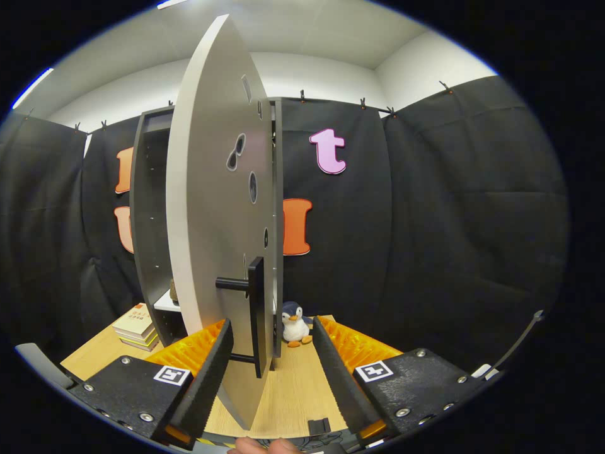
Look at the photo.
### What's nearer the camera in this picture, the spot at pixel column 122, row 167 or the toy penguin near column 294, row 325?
The toy penguin near column 294, row 325, by the look of it.

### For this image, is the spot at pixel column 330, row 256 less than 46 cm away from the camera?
no

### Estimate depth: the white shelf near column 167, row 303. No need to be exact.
That's 45 cm.

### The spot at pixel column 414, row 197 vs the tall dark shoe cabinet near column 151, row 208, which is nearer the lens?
The tall dark shoe cabinet near column 151, row 208, it seems.

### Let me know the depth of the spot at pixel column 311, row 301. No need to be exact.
104 cm.

